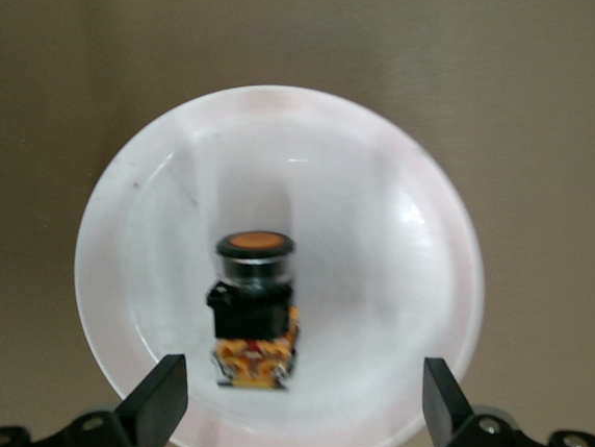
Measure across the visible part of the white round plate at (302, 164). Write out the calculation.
True size ≈ 18.6 cm
Edge pixels: (75, 277), (482, 277)
Size in the image = 482 - 75 = 407 px
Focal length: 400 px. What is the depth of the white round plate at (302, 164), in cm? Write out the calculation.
Distance from the camera = focal length * true size / size in the image = 400 * 18.6 / 407 = 18.3 cm
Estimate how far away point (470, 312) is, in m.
0.184
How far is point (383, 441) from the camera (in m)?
0.199
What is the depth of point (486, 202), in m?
0.192
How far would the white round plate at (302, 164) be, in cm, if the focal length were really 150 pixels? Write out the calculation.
Distance from the camera = focal length * true size / size in the image = 150 * 18.6 / 407 = 6.9 cm
